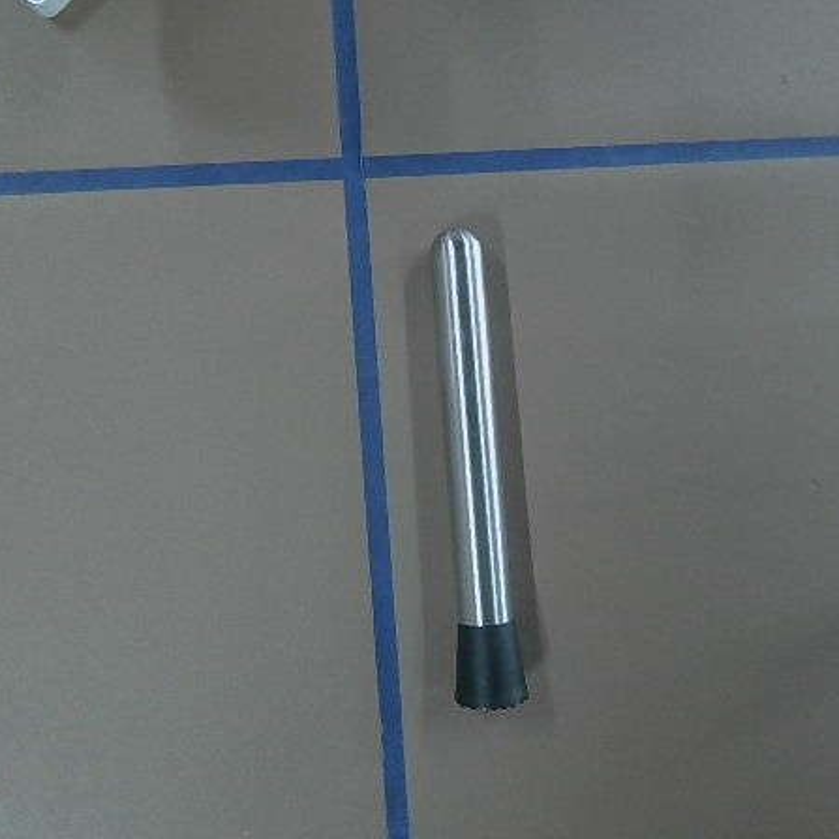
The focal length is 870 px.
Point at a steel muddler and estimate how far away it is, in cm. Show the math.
Position in the image: (475, 472)
Edge pixels: (468, 229), (491, 711)
Apparent span = sqrt((491 - 468)**2 + (711 - 229)**2) = 483 px
Actual span ~ 20.9 cm
Depth = focal length * actual span / apparent span = 870 * 20.9 / 483 = 37.6 cm
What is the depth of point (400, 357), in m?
0.395
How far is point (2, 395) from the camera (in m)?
0.380
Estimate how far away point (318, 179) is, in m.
0.393
